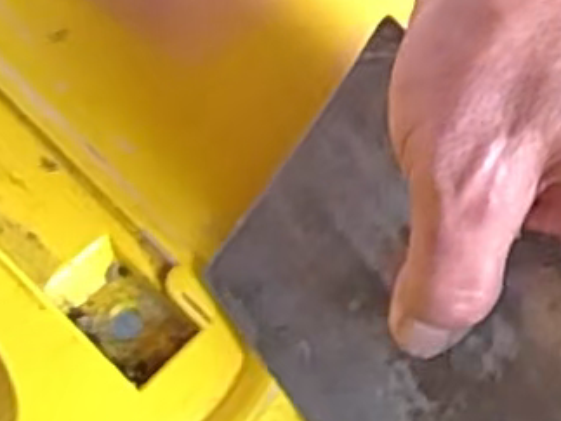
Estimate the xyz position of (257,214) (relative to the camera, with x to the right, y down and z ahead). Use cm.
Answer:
(-0.7, 0.1, 31.4)

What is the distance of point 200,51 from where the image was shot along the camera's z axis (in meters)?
0.344

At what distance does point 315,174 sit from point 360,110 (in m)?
0.023

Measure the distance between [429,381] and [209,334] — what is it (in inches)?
2.80

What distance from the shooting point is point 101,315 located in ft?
1.093

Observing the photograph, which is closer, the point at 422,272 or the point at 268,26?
the point at 422,272

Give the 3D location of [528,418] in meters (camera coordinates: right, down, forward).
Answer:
(0.066, 0.055, 0.275)

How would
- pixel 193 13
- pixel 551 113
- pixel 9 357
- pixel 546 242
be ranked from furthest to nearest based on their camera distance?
pixel 193 13
pixel 9 357
pixel 546 242
pixel 551 113

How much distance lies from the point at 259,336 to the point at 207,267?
0.027 meters

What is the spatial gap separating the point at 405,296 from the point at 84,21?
0.479ft

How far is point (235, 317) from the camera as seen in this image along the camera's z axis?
0.321 meters

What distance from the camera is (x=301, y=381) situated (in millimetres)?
312

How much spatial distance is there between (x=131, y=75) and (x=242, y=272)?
0.075 metres

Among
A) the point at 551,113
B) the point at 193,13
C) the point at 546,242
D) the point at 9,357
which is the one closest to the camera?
the point at 551,113

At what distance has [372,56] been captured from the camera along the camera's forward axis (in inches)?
11.58

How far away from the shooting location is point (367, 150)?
11.73 inches

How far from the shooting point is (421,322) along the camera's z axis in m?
0.272

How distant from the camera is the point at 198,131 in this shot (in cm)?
33.4

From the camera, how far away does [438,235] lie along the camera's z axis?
0.251m

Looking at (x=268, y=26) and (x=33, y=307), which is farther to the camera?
(x=268, y=26)

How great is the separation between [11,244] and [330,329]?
0.104 m

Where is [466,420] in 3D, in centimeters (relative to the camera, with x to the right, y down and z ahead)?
(5.1, 5.8, 28.7)
